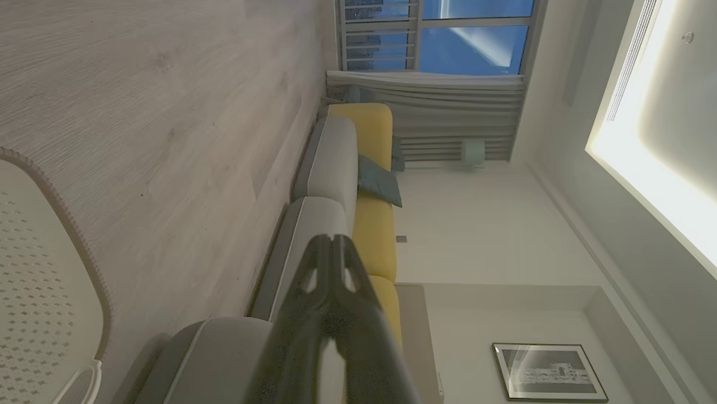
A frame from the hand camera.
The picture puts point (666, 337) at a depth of 2.33 meters.
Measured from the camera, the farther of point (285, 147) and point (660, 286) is point (660, 286).
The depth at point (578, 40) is 3.37 meters.
